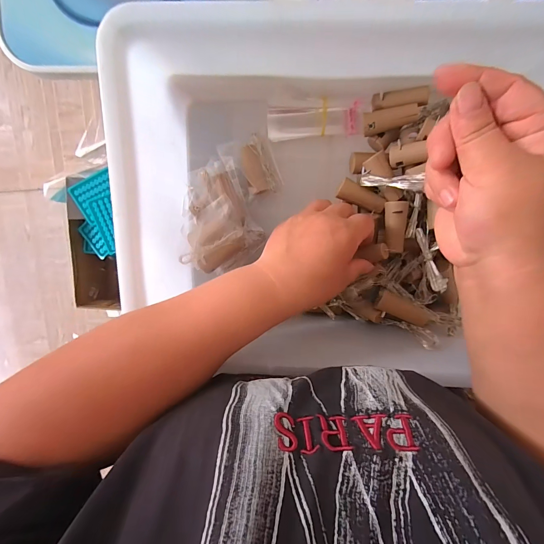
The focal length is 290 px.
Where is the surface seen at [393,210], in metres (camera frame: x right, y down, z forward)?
(0.117, -0.059, 0.283)

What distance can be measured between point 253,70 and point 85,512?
1.156ft

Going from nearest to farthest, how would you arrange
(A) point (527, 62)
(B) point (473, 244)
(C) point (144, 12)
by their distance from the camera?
1. (B) point (473, 244)
2. (C) point (144, 12)
3. (A) point (527, 62)

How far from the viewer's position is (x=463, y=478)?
153mm

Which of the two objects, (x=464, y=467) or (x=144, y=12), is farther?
(x=144, y=12)

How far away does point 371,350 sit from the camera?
0.31 meters

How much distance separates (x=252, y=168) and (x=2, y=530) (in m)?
0.31

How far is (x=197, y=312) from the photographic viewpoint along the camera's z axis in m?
0.21

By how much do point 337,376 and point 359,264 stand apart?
0.11 metres

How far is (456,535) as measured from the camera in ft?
0.46

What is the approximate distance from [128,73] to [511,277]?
30.0 centimetres

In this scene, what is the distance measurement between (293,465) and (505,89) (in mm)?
237

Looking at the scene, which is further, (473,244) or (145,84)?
(145,84)

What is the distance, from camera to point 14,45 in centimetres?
28.3

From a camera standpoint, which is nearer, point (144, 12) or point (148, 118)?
point (144, 12)

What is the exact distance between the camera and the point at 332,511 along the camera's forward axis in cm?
14.8

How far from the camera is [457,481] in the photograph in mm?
153

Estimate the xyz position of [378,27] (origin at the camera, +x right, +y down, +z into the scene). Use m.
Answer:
(0.096, -0.220, 0.265)

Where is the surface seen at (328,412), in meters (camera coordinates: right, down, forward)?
(0.036, 0.088, 0.186)

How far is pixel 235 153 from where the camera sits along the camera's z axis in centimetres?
32.0

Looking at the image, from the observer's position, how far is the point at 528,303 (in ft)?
0.58

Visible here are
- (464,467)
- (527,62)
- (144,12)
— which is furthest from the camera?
(527,62)
